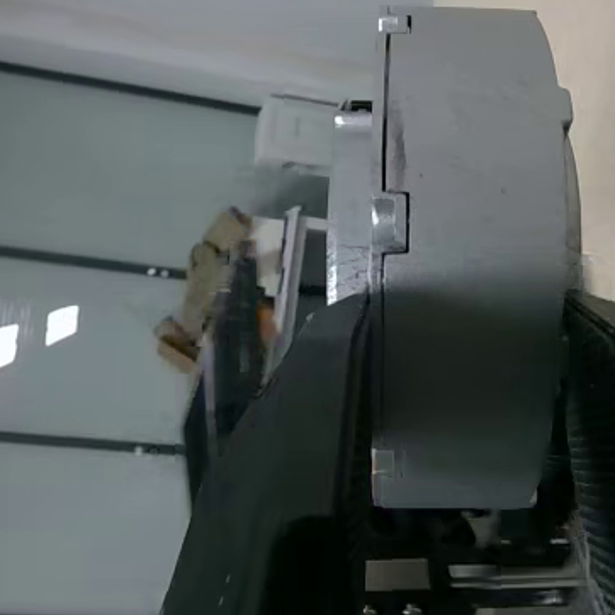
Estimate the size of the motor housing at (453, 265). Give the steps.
True size ≈ 7.8 cm
Opposite edges: (453, 9), (453, 507)
Apparent size = 507 - 9 = 498 px
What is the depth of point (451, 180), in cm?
9.2
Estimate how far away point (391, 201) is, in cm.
9.1
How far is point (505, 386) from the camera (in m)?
0.091
